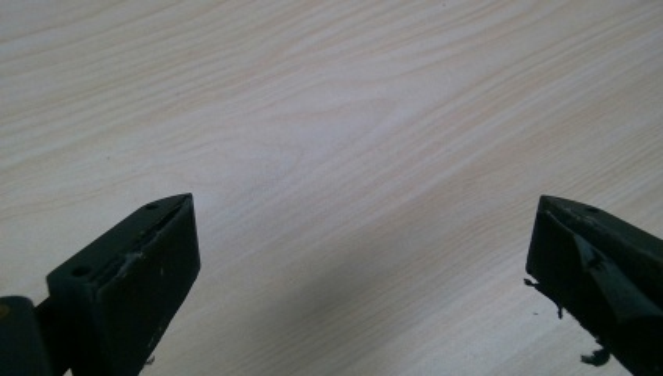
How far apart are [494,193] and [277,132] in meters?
0.115

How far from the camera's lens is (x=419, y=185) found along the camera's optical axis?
0.171m

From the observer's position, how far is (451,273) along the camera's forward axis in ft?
0.516

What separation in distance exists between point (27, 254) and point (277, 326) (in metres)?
0.117

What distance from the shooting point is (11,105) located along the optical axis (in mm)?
174

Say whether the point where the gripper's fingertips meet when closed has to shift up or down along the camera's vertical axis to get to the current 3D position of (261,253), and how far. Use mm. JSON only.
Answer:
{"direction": "down", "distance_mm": 22}

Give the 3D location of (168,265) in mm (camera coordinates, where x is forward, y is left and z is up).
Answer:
(76, 37, -17)

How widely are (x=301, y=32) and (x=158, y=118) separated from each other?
93 mm

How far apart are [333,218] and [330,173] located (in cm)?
2.3

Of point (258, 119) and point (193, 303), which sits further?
point (258, 119)

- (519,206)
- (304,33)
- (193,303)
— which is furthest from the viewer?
(304,33)

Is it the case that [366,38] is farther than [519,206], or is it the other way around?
[366,38]

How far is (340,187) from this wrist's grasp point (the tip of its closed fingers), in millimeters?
55

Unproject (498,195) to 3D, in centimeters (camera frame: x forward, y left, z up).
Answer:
(17.1, -8.4, -0.3)

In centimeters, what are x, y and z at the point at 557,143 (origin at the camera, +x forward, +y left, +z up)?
(18.2, -12.2, 2.4)

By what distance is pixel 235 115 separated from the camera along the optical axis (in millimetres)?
178

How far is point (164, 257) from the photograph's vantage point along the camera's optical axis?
0.244 feet

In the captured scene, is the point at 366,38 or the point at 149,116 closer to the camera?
the point at 149,116

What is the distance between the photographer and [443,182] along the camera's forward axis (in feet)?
0.563

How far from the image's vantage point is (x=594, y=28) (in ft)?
0.689

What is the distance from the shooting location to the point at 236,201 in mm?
163

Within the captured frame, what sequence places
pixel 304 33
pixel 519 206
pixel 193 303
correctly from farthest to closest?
pixel 304 33
pixel 519 206
pixel 193 303

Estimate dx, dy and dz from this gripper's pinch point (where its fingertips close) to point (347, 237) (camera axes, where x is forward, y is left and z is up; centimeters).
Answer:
(4.7, 0.2, -1.6)

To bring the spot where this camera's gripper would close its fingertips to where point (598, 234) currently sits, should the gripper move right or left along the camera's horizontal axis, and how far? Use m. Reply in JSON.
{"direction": "right", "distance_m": 0.046}

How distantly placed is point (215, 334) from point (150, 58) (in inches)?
5.88

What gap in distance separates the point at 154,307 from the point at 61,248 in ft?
0.388

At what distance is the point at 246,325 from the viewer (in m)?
0.146
